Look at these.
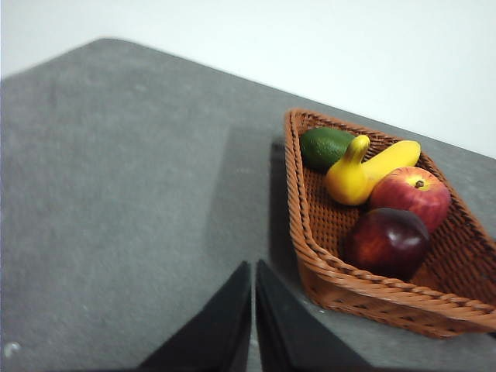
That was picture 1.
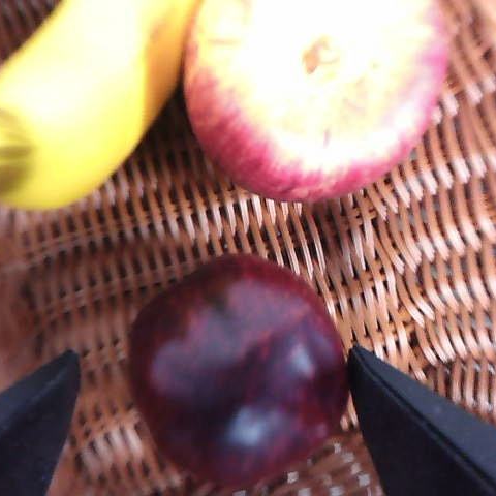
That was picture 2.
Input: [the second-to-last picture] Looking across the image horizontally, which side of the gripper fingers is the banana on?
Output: right
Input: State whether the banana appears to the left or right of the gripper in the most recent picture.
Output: left
